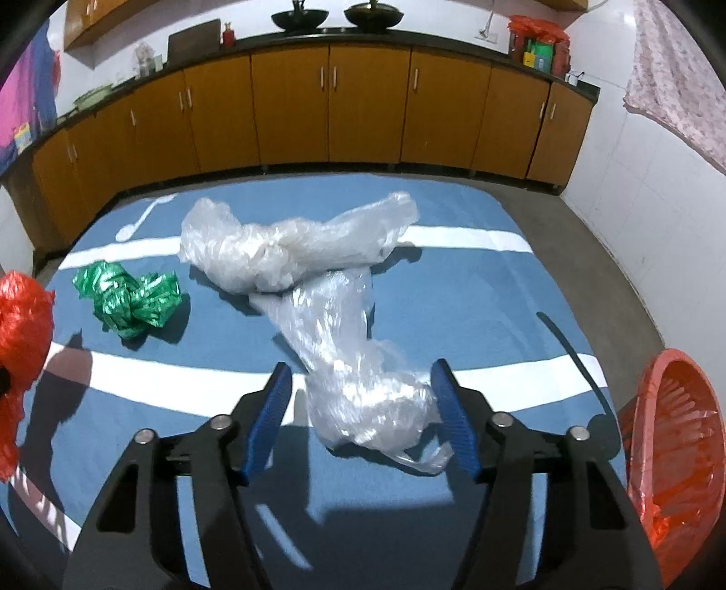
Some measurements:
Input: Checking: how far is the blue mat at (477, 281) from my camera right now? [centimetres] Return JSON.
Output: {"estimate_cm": 18.7}
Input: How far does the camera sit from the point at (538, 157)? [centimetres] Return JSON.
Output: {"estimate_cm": 128.3}
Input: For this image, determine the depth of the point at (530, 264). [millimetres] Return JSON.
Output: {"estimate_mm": 204}
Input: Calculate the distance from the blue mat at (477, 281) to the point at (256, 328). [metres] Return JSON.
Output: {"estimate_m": 0.150}
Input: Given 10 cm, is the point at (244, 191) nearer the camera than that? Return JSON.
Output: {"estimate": false}
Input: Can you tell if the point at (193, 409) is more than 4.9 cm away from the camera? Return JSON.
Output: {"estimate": true}
